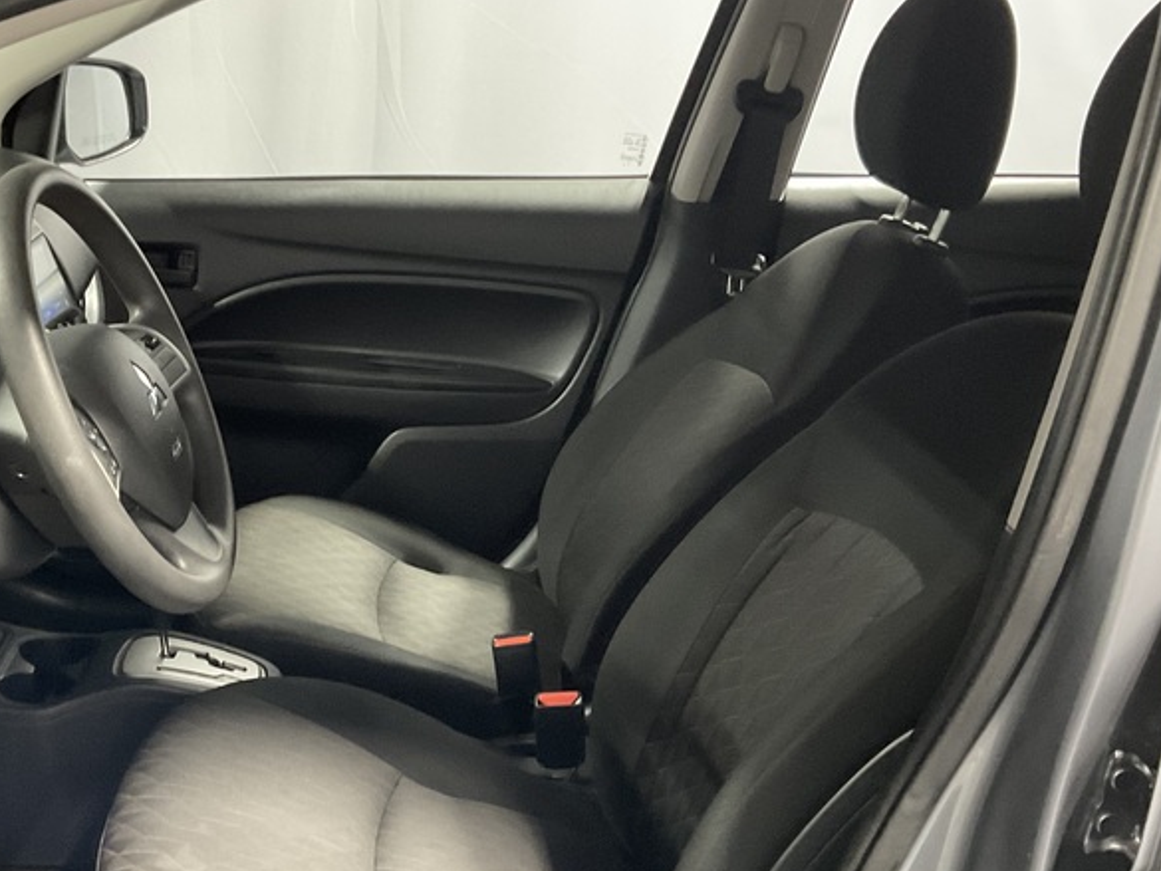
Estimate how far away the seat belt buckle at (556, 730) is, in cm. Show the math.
Endpoints: (559, 689), (563, 772)
Physical size ≈ 8.1 cm
Size in the image = √((563 - 559)² + (772 - 689)²) = 83 px
Focal length ≈ 1590 px
Distance from the camera = focal length · physical size / size in the image = 1590 · 8.1 / 83 = 155.2 cm
